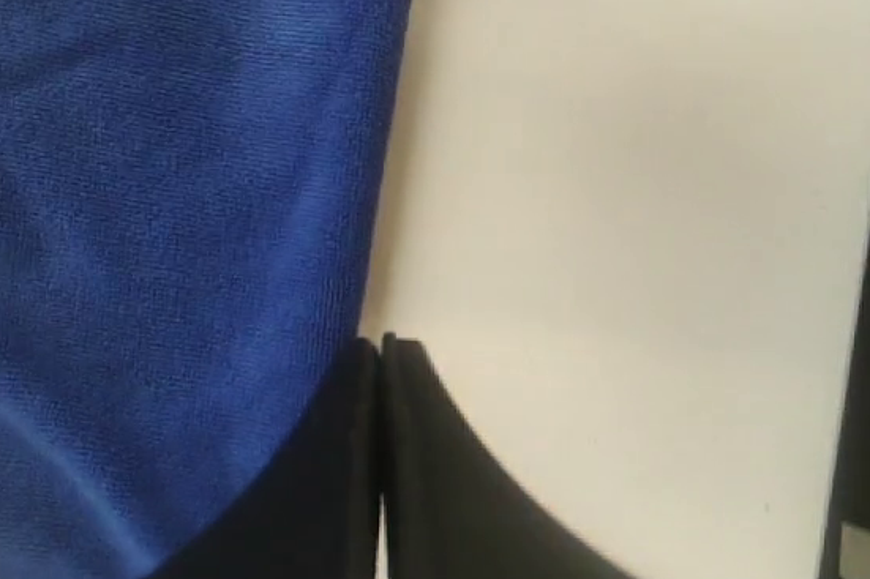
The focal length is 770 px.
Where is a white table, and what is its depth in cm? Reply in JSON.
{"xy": [624, 130], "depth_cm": 19.4}
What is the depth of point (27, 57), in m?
0.184
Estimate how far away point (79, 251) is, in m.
0.181
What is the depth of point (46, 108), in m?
0.184
